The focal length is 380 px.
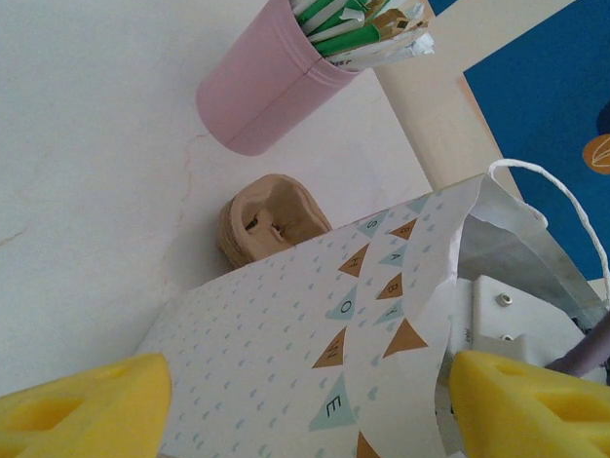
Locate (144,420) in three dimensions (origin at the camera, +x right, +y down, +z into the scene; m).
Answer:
(-0.034, 0.041, 0.081)

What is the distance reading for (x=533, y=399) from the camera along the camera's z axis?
6.7 cm

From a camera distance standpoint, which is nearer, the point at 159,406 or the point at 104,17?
the point at 159,406

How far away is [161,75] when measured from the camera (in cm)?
39.3

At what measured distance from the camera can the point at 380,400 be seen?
0.326ft

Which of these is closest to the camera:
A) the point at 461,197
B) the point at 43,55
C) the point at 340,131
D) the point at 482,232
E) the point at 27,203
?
the point at 461,197

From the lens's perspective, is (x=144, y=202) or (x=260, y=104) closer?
(x=144, y=202)

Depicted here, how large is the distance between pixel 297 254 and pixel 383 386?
0.339ft

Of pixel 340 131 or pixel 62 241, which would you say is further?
pixel 340 131

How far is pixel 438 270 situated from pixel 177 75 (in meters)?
0.38

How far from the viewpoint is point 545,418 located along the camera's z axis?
61 millimetres

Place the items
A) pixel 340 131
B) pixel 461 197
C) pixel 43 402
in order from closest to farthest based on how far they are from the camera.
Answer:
pixel 43 402 → pixel 461 197 → pixel 340 131

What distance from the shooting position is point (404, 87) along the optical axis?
2.462ft

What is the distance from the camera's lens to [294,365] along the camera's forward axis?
0.14 m

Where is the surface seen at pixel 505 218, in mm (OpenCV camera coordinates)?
(80, -4, 152)

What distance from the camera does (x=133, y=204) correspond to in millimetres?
329

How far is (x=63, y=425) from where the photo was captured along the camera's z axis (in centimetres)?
6.1

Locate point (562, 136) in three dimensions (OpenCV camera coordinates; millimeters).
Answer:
(417, -149, 614)

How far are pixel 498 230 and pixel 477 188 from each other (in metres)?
0.04

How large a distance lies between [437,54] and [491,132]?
175 millimetres

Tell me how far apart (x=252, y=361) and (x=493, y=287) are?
0.10m

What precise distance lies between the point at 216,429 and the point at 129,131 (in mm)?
294

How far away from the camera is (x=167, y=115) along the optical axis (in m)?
0.38
